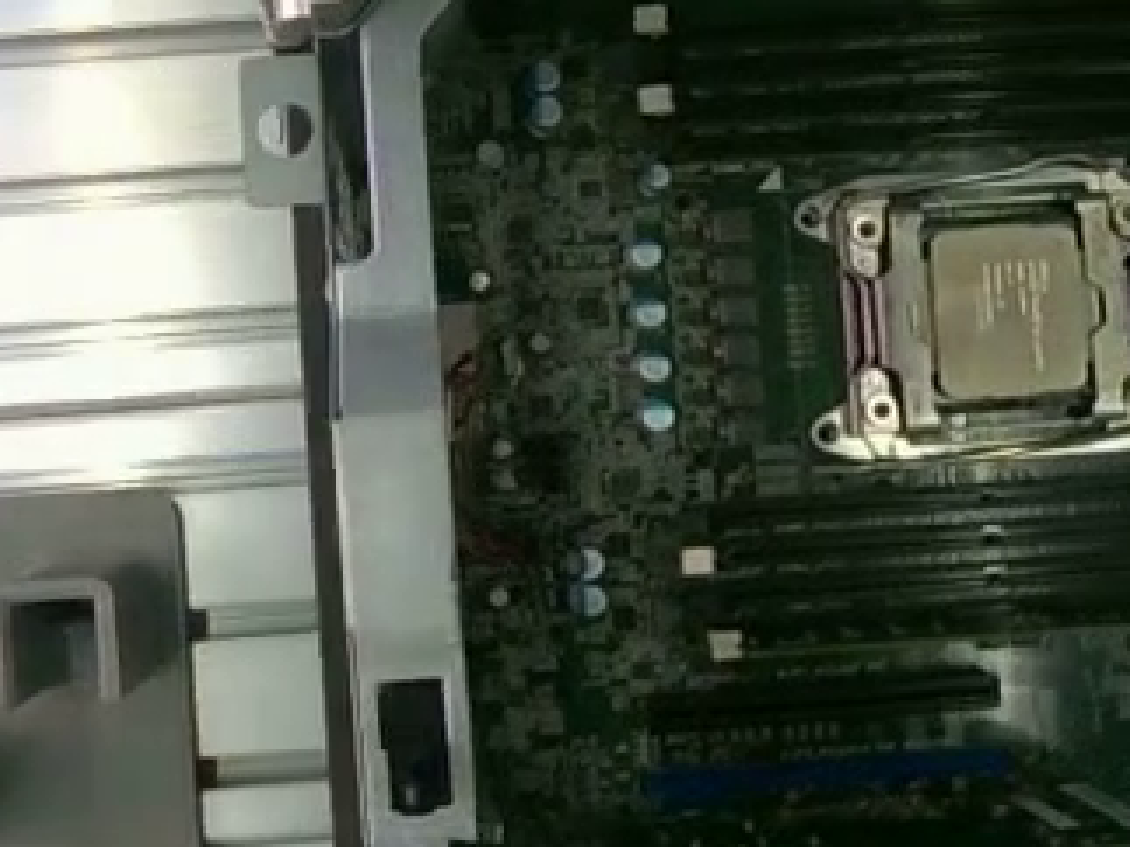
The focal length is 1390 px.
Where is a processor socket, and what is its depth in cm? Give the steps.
Location: (1002, 295)
Opposite edges: (985, 173), (1008, 452)
Apparent size = sqrt((1008 - 985)^2 + (452 - 173)^2) = 280 px
Real size ≈ 7.2 cm
Depth = focal length * real size / apparent size = 1390 * 7.2 / 280 = 35.7 cm
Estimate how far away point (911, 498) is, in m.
0.356
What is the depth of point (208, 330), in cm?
37.6
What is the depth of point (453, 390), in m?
0.348
